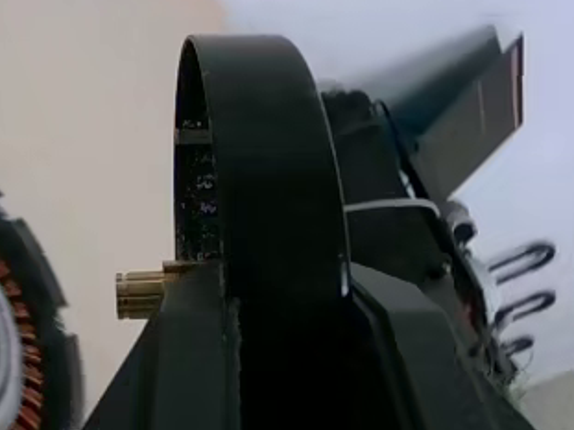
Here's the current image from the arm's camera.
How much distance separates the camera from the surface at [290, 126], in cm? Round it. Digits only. 9
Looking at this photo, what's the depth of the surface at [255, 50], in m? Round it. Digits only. 0.10
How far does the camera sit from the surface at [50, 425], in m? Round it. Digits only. 0.17
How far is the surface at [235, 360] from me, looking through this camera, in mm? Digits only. 68
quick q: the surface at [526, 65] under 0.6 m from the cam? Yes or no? no
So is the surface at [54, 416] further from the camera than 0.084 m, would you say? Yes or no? yes
